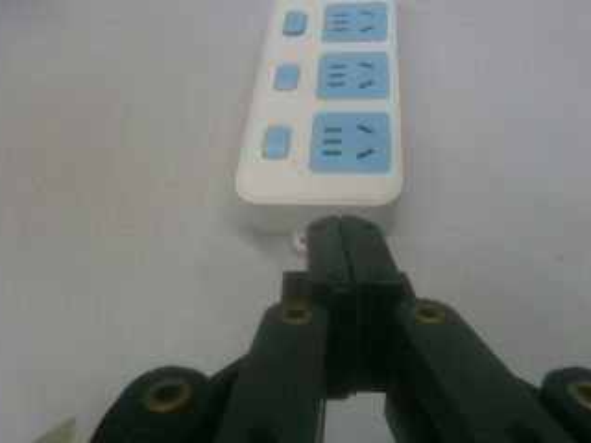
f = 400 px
What depth would a depth sensor at the camera report for the spot at pixel (427, 63) (inches)? Tell me briefly. -> Around 9.3 inches.
Estimate the extra distance from the camera to the spot at pixel (154, 277) compared with the spot at pixel (366, 198). (in inches) Tell me briefly. -> 1.0 inches.
From where this photo was taken, how far away is the spot at pixel (409, 344) (inches)? Tell me briefly. -> Looks like 2.6 inches.
In this picture, how far from the camera is the spot at pixel (47, 100) (inches)? Tell me briefly. -> 10.1 inches, roughly.
Along the viewing direction, how far away is the spot at pixel (241, 239) (inches)? Answer in a sentence. -> I'd estimate 7.5 inches.
Any idea how far the spot at pixel (154, 277) is from the spot at pixel (449, 248) (inches)? Tell me briefly. -> Around 5.3 inches.
camera to the spot at pixel (449, 248) distance pls
(in inches) Answer in a sentence. -> That's 7.0 inches.
how far is the spot at pixel (427, 63) from the spot at pixel (409, 344) in real life
(in inches) Tell me briefly. -> Roughly 8.4 inches.
